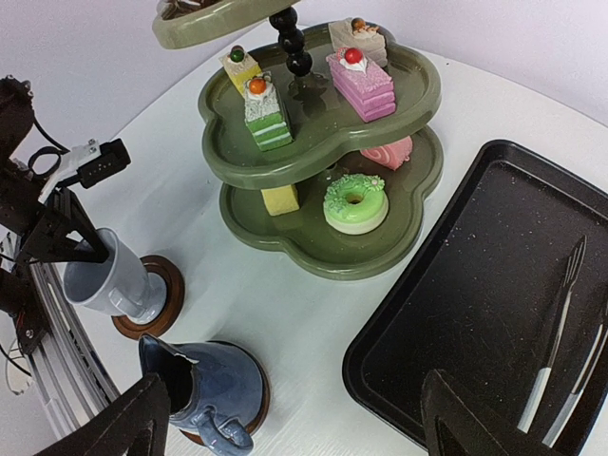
**Question:** What about the brown coaster located at (155, 263), within 140 mm of the jaw tips? (Y/N)
**Answer:** N

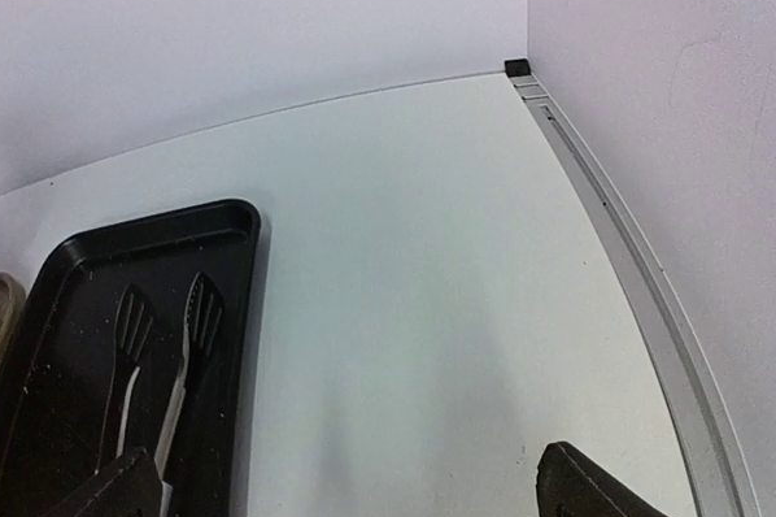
**Question:** What about the black tray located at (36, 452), within 400 mm of the jaw tips? (Y/N)
**Answer:** Y

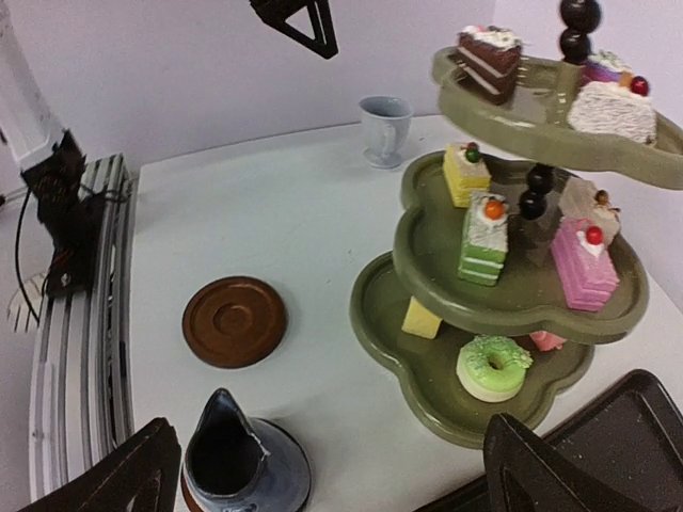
**Question:** What about the brown coaster located at (236, 317), within 700 mm of the jaw tips? (Y/N)
**Answer:** Y

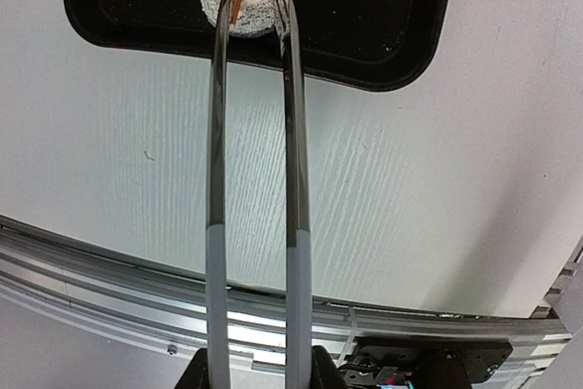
**Question:** What about the black tray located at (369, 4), within 110 mm of the jaw tips? (Y/N)
**Answer:** N

